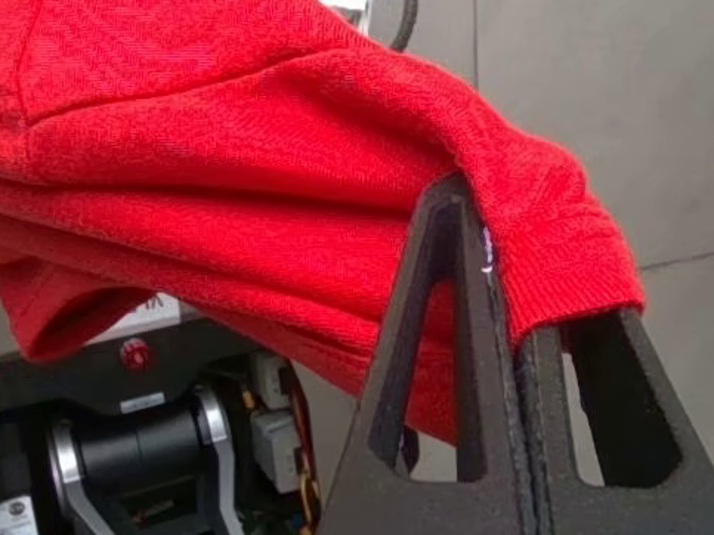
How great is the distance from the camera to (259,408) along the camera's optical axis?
1115 millimetres

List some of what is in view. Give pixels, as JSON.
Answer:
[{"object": "red T-shirt", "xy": [127, 92]}]

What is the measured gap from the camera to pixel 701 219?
154.7 centimetres

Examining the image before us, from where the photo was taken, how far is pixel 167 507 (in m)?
1.007

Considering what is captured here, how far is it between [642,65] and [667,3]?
9.9cm

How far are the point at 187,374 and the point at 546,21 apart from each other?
0.721m

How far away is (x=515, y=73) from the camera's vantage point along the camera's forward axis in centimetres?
134.2

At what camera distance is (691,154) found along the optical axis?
4.928ft

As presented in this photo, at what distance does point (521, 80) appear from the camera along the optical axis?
134.9 centimetres

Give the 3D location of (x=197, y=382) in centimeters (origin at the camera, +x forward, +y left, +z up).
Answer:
(104.0, 16.8, -12.1)

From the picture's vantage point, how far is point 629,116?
143.6cm

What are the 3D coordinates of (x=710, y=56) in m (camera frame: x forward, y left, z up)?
(1.469, -0.551, 0.328)

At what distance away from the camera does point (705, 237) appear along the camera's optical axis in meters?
1.562
